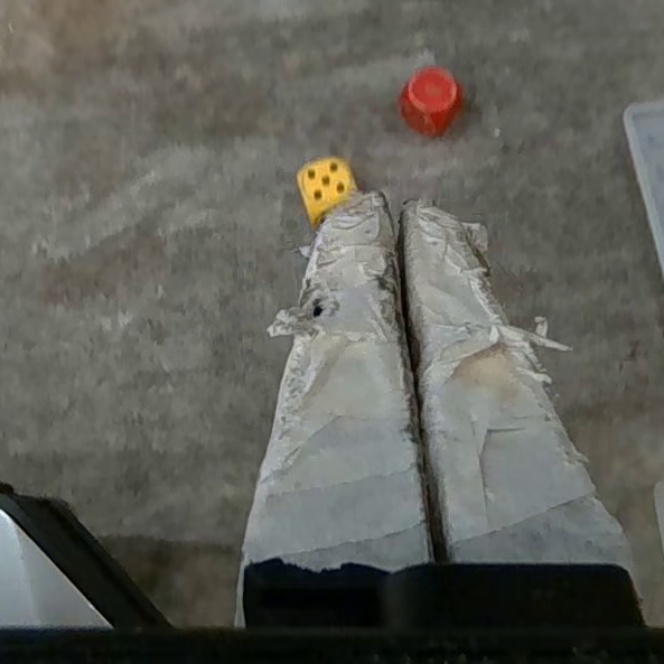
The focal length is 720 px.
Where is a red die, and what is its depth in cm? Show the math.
Position in the image: (430, 100)
Endpoints: (411, 129), (450, 71)
Size in the image = √((450 − 411)² + (129 − 71)²) = 70 px
Real size ≈ 6.6 cm
Depth = focal length × real size ÷ size in the image = 720 × 6.6 ÷ 70 = 67.9 cm
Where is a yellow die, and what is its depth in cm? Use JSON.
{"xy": [325, 185], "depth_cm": 66.8}
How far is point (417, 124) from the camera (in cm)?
71.7
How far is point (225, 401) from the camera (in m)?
0.667
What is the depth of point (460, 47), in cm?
75.9
